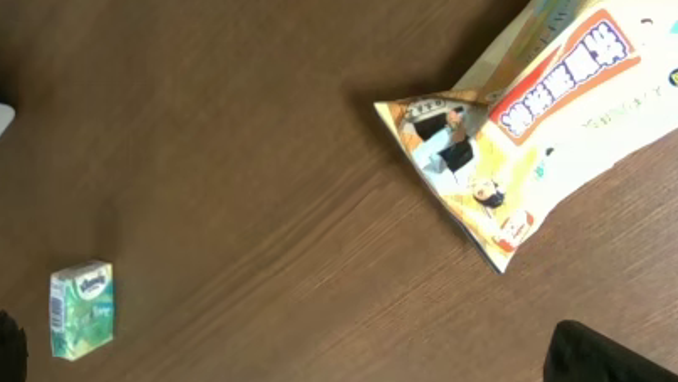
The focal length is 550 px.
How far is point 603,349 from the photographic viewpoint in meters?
0.086

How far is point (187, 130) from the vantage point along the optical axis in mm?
446

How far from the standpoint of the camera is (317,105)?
415 mm

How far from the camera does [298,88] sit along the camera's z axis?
0.416 metres

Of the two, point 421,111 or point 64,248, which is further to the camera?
point 64,248

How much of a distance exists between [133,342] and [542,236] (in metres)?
0.362

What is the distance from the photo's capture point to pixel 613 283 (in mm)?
388

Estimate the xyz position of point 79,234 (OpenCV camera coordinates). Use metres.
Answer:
(-0.243, 0.041, 0.494)

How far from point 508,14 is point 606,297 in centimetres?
20.0

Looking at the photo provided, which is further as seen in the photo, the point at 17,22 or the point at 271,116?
the point at 17,22

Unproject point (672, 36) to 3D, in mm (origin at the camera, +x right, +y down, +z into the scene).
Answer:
(178, -84, 306)

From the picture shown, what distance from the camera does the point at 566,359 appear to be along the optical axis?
0.096 meters

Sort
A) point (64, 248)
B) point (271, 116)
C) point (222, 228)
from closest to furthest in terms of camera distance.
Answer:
point (271, 116) → point (222, 228) → point (64, 248)

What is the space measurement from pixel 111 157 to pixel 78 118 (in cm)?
4.9

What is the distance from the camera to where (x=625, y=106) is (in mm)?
328

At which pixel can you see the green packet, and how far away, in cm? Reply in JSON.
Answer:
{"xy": [83, 312], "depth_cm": 46.2}

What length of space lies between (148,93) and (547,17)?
310mm

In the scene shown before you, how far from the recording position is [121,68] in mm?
451
